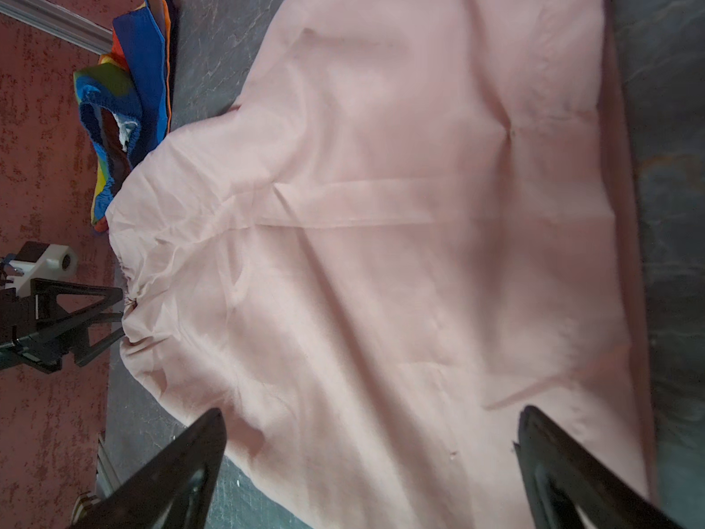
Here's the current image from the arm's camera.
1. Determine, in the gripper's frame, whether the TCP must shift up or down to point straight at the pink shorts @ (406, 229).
Move up.
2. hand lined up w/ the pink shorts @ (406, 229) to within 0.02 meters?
No
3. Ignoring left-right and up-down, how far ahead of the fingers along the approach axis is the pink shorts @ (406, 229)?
About 8.8 centimeters, forward only.
